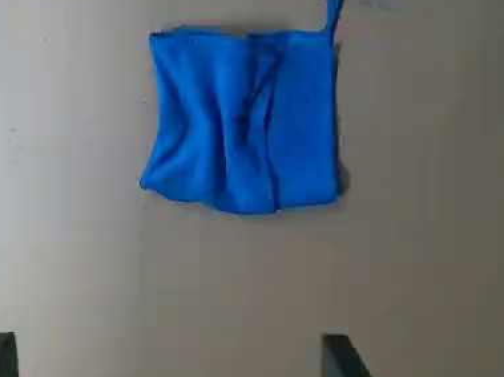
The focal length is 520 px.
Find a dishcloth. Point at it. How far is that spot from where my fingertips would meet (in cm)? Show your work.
Where the fingertips would meet: at (173, 339), depth ≈ 15.6 cm
Dishcloth: at (242, 120), depth ≈ 41.1 cm
Forward = object depth − fingertip depth = 41.1 − 15.6 = 25.5 cm
Right of the fingertips ≈ 4.1 cm
Down from the fingertips ≈ -8.6 cm
Straight-line distance = √(forward² + right² + down²) = √(25.5² + 4.1² + (-8.6)²) = 27.2 cm
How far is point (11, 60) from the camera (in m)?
0.425
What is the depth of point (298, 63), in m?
0.408
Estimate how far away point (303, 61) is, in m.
0.408
